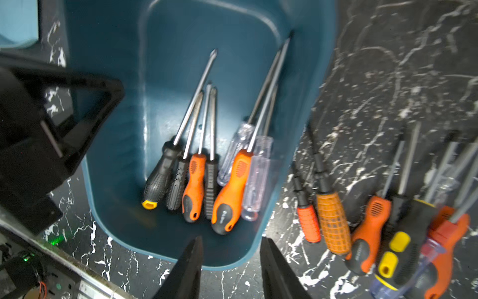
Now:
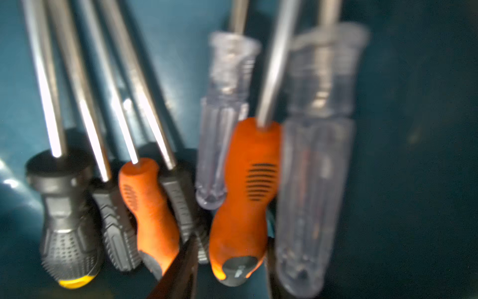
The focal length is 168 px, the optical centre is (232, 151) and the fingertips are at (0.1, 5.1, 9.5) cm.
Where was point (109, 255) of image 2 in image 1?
[168, 196]
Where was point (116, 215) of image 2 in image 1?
[181, 175]
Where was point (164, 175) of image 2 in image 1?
[208, 162]
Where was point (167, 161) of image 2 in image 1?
[211, 156]
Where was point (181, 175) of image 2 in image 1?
[215, 163]
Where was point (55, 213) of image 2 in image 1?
[164, 165]
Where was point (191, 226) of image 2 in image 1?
[211, 190]
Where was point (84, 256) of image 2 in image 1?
[162, 189]
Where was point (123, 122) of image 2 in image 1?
[203, 136]
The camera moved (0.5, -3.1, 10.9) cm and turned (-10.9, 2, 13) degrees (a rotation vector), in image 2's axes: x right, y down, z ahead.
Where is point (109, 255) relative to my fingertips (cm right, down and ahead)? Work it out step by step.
Same point in image 1: (168, 196)
Lens distortion: small
With the camera's turn undone = (168, 196) rotated by (10.9, -2, -13) degrees = (172, 177)
Shift in y = 177 − 255 = -78 px
Pixels from centre = 177 − 151 = 26 px
Depth = (focal length × move down − pixels from centre × move ahead) / shift = (168 × (-3.1) − 26 × 10.9) / (-78) = (-520.8 − 283.4) / (-78) = -804.2 / (-78) = 10.3 cm
Right of the camera ≈ -7.6 cm
Down from the camera ≈ 6.0 cm
Offset = (right, down, depth) − fingertips = (-7.6, 6.0, 10.3) − (0.1, 5.1, 9.5) = (-7.7, 0.9, 0.8) cm
Between the fingers? no
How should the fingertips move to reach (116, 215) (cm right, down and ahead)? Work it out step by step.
Same point in image 1: (181, 175)
Lens distortion: small
With the camera's turn undone = (181, 175) rotated by (10.9, -2, -13) degrees = (179, 155)
Shift in x = 179 − 116 = 63 px
Pixels from centre = 179 − 232 = -53 px
Depth = (focal length × move right − pixels from centre × move ahead) / shift = (168 × 0.5 − (-53) × 10.9) / 63 = (84 − (-577.7)) / 63 = 661.7 / 63 = 10.5 cm
Right of the camera ≈ -7.3 cm
Down from the camera ≈ 3.7 cm
Offset = (right, down, depth) − fingertips = (-7.3, 3.7, 10.5) − (0.1, 5.1, 9.5) = (-7.4, -1.4, 1.0) cm
Between the fingers? no
